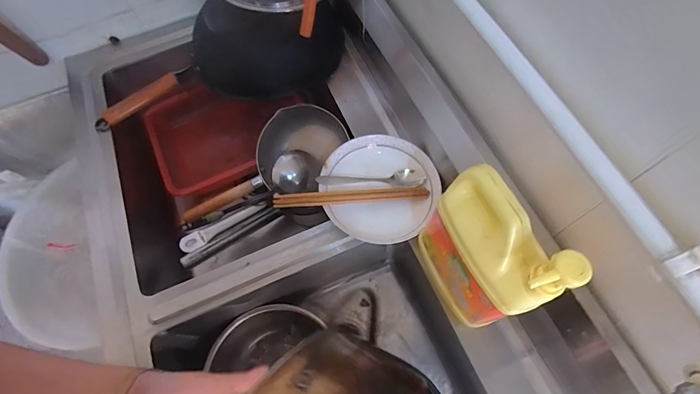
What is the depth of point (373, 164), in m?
0.580
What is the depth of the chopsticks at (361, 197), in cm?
56.7
